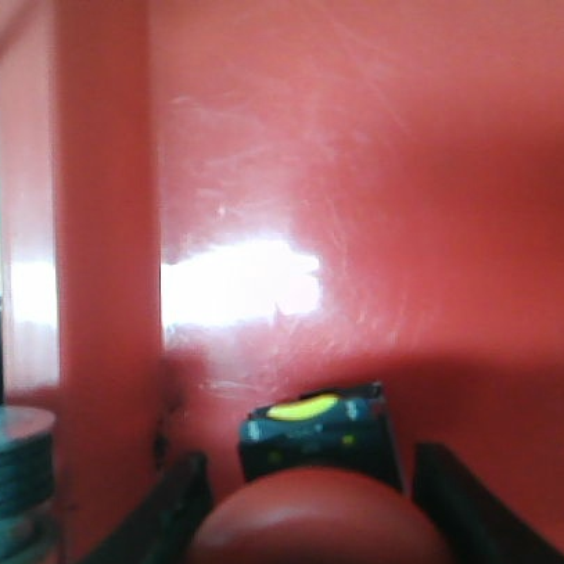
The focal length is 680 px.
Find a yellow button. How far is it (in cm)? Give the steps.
Pixel: (304, 409)
Endpoints: (270, 417), (338, 401)
Size in pixels = √((338 - 270)² + (417 - 401)²) = 70 px
Actual size ≈ 1.3 cm
Distance from the camera = focal length · actual size / size in pixels = 680 · 1.3 / 70 = 12.6 cm
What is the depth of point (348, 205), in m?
0.163
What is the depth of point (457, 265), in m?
0.162
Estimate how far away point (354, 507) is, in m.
0.087
